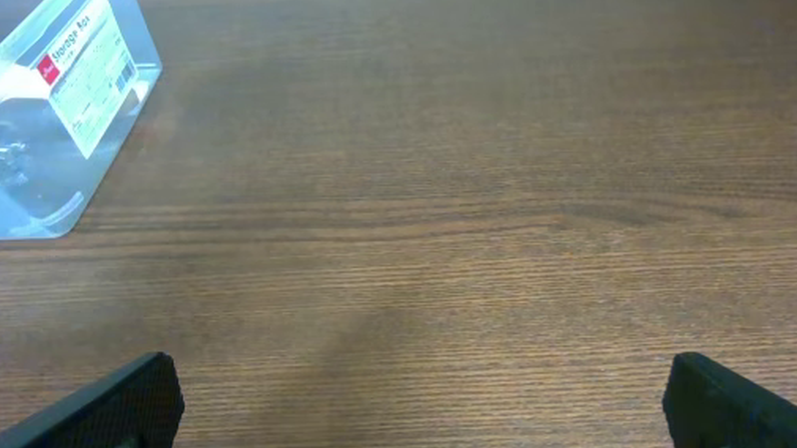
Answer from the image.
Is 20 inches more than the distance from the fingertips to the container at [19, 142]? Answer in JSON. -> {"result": true}
